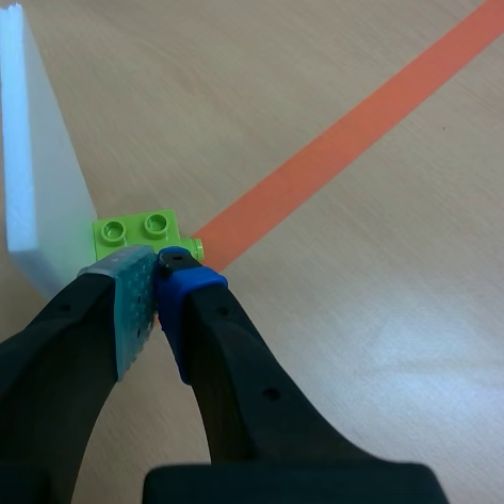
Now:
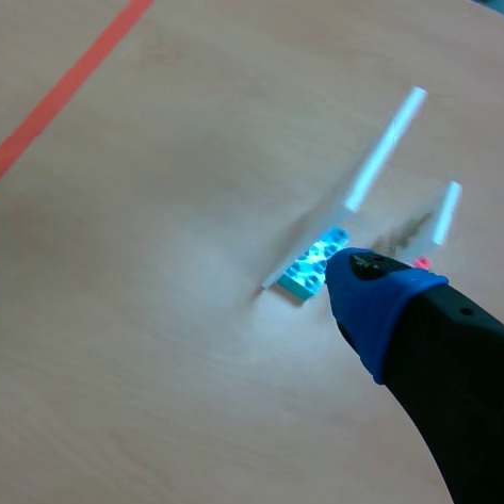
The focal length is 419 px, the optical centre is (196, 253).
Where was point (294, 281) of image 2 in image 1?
out of view
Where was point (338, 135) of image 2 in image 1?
out of view
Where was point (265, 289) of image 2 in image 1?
out of view
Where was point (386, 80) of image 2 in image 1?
out of view
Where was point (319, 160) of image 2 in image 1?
out of view
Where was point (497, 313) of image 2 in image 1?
out of view
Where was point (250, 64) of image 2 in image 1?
out of view
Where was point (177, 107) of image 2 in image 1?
out of view
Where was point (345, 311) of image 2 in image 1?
on the gripper
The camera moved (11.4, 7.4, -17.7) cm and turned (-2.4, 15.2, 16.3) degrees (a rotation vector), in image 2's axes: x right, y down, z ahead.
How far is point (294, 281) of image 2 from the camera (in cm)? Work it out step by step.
Same point in image 1: out of view, so can't triangulate
Depth ≈ 31.9 cm
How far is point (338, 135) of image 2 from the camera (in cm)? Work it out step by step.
Same point in image 1: out of view, so can't triangulate
Depth ≈ 40.2 cm
